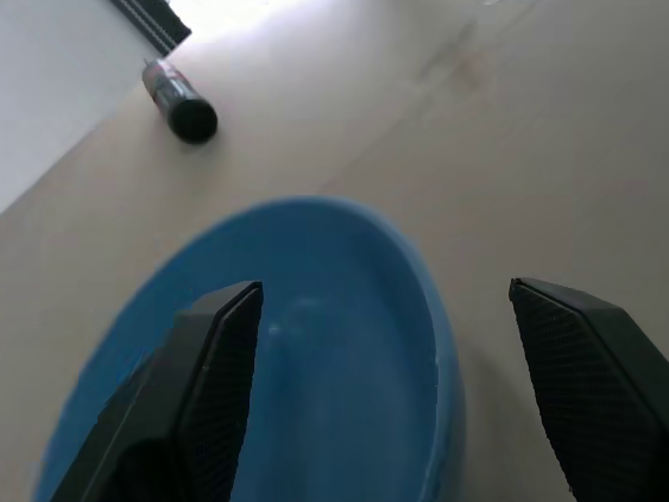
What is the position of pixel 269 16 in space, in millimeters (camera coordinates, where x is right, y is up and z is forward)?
(-60, 217, 437)

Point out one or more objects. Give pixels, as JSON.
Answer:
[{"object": "blue bowl", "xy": [321, 370]}]

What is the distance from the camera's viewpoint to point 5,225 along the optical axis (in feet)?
1.852

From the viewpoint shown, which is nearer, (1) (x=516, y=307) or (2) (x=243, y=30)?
(1) (x=516, y=307)

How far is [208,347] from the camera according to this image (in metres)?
0.072

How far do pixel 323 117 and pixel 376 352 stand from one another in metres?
0.169

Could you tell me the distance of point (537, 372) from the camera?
0.091 metres

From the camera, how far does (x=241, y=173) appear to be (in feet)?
0.969

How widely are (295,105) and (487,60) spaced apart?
130 mm

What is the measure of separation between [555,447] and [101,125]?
61.5cm

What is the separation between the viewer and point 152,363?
69 mm

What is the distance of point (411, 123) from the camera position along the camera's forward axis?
0.726ft

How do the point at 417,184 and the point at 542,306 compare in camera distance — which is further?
the point at 417,184

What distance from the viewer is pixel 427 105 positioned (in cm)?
22.2

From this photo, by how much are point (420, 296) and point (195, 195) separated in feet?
0.758

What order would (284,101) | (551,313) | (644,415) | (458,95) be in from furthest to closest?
(284,101)
(458,95)
(551,313)
(644,415)

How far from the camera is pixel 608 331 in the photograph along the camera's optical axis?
71 millimetres

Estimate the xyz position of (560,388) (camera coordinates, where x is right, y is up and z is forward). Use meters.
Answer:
(0.039, -0.024, 0.081)
